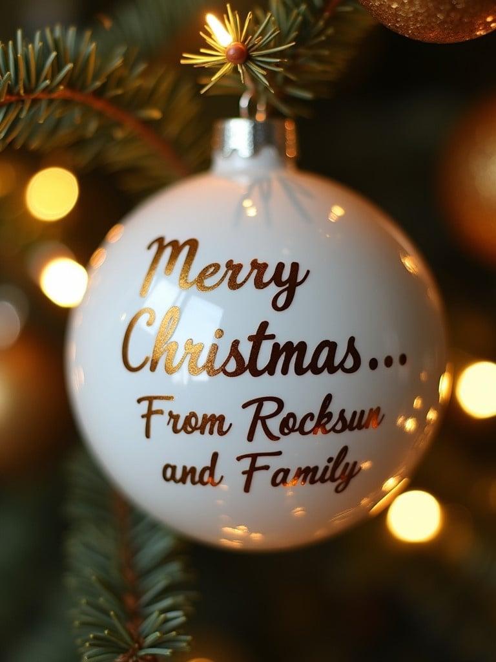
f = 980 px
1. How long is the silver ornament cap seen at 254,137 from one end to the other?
0.7 inches
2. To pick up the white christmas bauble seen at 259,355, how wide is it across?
3.0 inches
